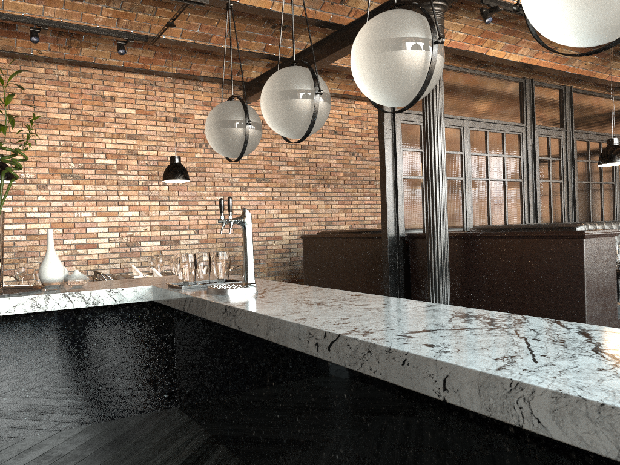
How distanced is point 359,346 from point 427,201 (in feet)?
11.6

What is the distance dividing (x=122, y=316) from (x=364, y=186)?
6.66 m

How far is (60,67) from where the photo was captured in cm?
710

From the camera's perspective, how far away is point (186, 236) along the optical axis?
7.98 meters

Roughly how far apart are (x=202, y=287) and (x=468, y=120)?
429cm

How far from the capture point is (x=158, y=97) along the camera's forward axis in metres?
7.78

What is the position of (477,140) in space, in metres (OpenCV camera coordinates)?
(2.02, -1.11, 6.47)

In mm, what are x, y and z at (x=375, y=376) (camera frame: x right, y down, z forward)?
(190, 419, 1566)

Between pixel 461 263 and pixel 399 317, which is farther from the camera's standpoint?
pixel 461 263

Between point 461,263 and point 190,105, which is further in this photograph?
point 190,105

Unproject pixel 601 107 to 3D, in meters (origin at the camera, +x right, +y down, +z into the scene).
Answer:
(4.28, -1.84, 7.88)

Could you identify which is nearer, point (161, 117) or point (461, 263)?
point (461, 263)

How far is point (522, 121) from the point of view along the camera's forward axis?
6922mm

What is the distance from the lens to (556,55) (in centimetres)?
771

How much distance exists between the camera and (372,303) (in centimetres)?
239

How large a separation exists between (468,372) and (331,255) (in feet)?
18.6

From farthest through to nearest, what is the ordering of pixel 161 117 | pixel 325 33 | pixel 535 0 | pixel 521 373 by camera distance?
pixel 161 117 → pixel 325 33 → pixel 535 0 → pixel 521 373

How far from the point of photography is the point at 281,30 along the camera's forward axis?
2676mm

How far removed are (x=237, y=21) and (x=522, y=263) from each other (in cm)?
416

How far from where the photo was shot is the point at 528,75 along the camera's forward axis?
9.00m

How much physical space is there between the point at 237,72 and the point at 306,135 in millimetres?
5813

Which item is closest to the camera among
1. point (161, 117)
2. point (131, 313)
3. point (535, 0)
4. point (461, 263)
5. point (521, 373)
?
point (521, 373)

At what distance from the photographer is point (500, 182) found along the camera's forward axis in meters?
6.68
